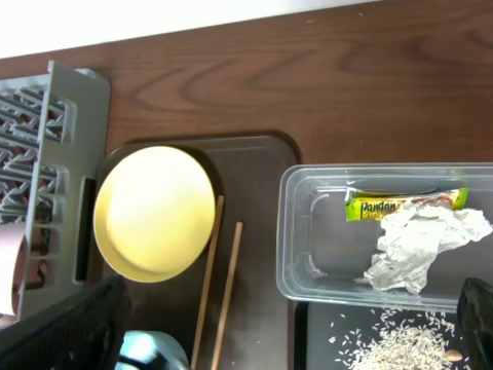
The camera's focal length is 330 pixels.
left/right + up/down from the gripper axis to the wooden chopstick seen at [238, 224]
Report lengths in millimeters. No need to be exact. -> Left: 71 millimeters, down: 165 millimeters
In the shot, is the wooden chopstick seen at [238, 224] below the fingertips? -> No
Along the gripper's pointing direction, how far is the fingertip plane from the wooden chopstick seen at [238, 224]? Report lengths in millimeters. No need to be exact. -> 312 millimeters
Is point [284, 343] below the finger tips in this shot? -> Yes
